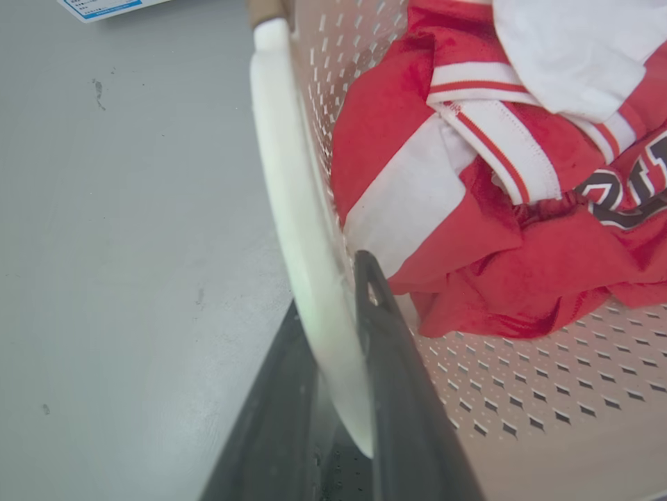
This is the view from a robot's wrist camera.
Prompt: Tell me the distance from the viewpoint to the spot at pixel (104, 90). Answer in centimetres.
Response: 36.1 cm.

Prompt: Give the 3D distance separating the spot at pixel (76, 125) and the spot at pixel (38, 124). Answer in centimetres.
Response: 4.5 cm.

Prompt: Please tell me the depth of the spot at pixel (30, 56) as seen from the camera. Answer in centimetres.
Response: 38.6 cm.

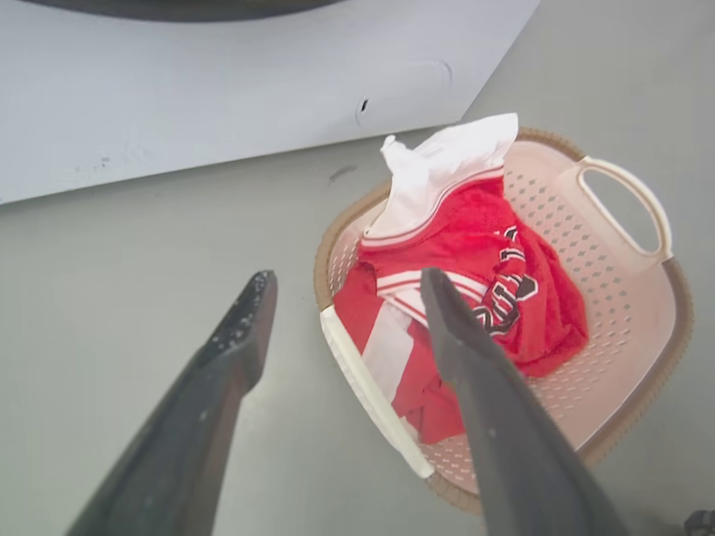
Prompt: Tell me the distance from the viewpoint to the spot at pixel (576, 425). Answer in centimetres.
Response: 27.2 cm.

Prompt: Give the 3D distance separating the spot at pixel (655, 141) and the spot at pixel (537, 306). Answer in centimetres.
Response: 47.4 cm.

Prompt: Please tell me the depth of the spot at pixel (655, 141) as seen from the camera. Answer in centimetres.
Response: 59.0 cm.

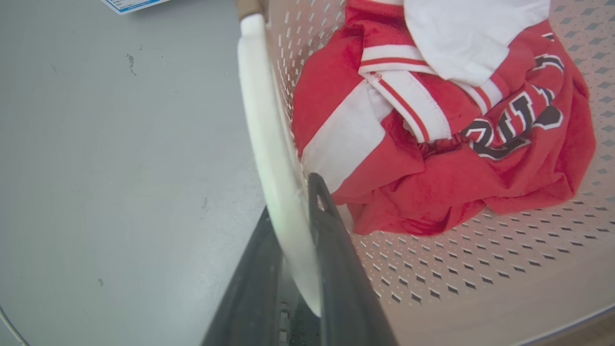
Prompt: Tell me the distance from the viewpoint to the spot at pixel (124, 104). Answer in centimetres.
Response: 27.9 cm.

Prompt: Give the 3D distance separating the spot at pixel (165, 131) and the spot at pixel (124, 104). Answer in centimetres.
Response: 5.9 cm.

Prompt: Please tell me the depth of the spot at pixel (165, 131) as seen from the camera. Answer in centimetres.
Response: 28.6 cm.

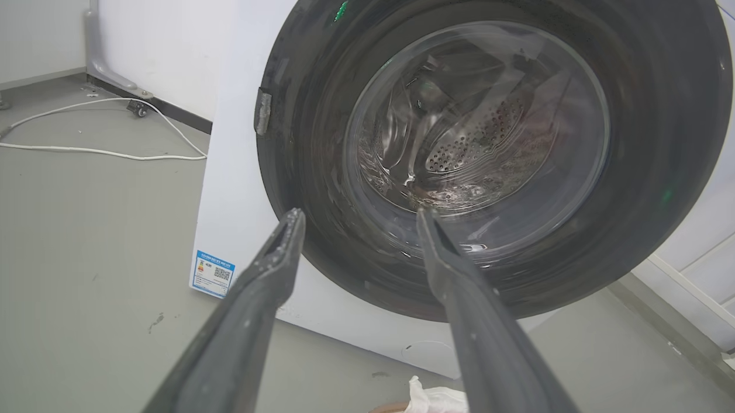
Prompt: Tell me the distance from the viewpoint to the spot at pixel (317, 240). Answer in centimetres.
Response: 40.4 cm.

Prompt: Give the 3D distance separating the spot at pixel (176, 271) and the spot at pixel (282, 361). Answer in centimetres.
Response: 29.5 cm.

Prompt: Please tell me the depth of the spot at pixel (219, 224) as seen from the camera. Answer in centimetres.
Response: 45.1 cm.

